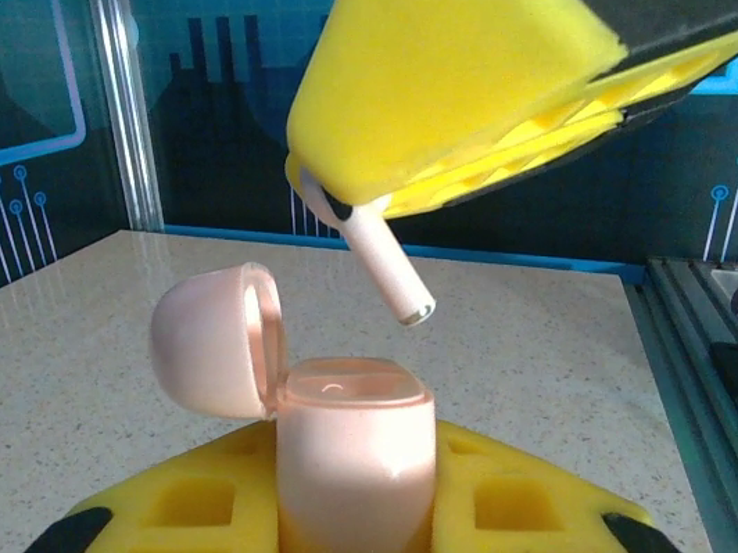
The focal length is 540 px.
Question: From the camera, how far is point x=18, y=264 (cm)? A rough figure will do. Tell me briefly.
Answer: Roughly 65 cm from the viewpoint.

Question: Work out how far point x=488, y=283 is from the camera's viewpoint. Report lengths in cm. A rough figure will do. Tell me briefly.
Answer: Looks like 62 cm.

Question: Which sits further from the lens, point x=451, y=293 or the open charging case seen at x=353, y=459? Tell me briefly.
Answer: point x=451, y=293

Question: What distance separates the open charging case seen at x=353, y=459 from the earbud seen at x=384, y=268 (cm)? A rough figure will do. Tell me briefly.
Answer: roughly 3 cm

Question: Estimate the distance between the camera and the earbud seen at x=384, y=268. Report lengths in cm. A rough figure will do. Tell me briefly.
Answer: Maybe 7 cm.

